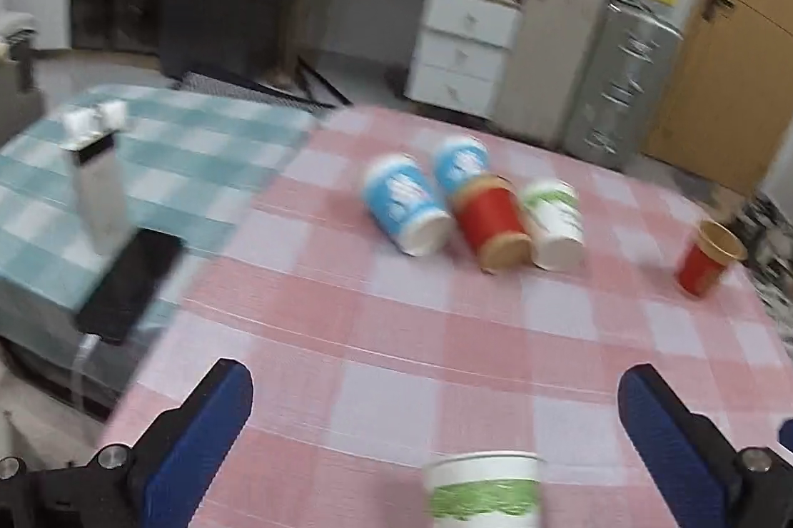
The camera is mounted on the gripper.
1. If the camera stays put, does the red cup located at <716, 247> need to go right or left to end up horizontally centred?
left
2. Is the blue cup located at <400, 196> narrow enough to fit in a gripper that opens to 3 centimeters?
No.
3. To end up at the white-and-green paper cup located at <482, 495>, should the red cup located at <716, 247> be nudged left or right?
left
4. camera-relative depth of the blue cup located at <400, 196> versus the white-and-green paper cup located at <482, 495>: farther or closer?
farther
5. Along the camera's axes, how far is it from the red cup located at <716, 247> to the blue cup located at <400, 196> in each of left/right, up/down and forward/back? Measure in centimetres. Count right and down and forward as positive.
[-37.1, -5.2, -2.0]
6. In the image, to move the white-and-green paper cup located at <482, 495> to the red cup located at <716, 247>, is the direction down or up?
up
